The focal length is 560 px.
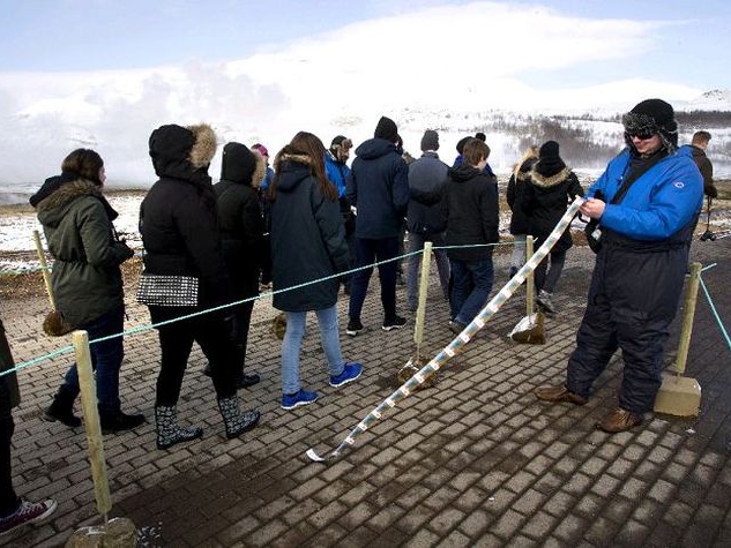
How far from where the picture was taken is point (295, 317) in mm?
4441

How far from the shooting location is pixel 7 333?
21.3ft

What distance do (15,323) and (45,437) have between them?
12.0 ft

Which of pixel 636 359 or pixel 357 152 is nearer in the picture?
pixel 636 359

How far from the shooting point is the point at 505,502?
331 centimetres

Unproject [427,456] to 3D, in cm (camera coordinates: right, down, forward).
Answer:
(42, 124, 381)

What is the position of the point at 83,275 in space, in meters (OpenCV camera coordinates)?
(-1.95, 0.01, 3.81)

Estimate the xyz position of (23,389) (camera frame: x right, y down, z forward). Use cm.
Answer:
(-313, 106, 503)

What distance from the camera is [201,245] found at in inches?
138

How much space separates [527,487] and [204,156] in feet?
9.63

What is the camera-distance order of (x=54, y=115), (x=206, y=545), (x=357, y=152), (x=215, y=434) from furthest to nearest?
1. (x=54, y=115)
2. (x=357, y=152)
3. (x=215, y=434)
4. (x=206, y=545)

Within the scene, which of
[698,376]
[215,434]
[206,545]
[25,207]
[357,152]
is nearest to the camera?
[206,545]

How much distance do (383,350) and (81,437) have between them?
291cm

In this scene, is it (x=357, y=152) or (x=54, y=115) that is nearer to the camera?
(x=357, y=152)

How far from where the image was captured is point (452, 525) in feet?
10.2

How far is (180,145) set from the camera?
350 cm

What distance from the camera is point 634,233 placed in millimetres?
3656

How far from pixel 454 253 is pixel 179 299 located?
330 centimetres

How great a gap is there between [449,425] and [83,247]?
292 centimetres

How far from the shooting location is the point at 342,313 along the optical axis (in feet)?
23.6

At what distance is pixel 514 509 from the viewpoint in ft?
10.7

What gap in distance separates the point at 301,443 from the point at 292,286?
116cm

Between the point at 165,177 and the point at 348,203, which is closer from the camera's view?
the point at 165,177
